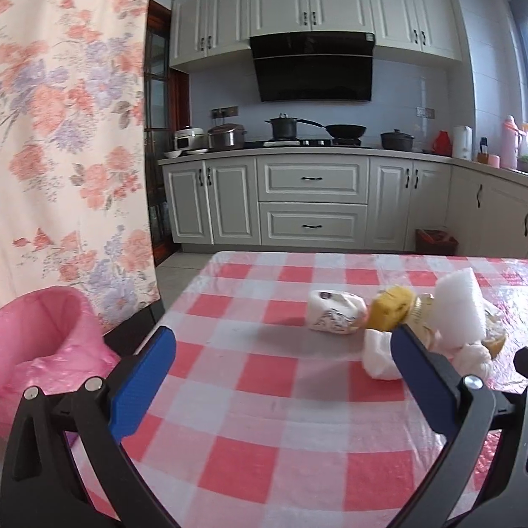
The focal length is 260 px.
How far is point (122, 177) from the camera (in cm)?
56.1
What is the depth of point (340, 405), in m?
0.214
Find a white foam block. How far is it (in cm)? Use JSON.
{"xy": [457, 309], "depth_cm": 21.8}
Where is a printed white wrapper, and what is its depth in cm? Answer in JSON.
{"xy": [334, 318], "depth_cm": 28.0}
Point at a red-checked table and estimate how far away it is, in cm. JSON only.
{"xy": [268, 452], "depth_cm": 17.3}
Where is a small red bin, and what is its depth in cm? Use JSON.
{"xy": [436, 241], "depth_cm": 139.1}
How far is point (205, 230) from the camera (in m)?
1.938
